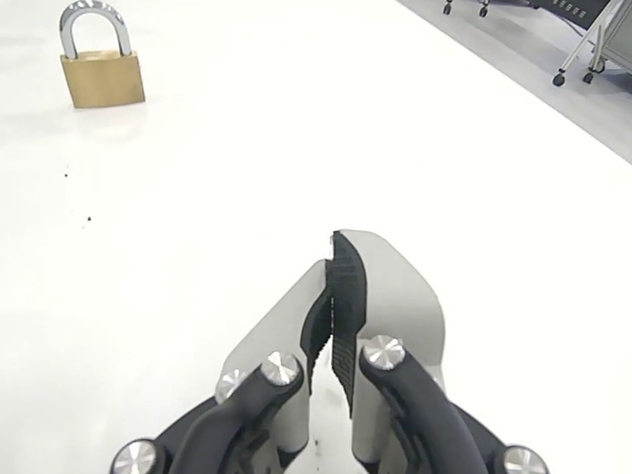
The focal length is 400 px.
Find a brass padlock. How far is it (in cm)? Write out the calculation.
Location: (99, 78)
Endpoints: (88, 0), (108, 106)
Size in the image = sqrt((108 - 88)^2 + (106 - 0)^2) = 108 px
True size: about 6.2 cm
Depth = focal length * true size / size in the image = 400 * 6.2 / 108 = 23.0 cm
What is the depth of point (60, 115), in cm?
25.4
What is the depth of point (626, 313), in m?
0.22
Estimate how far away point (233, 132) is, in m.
0.27
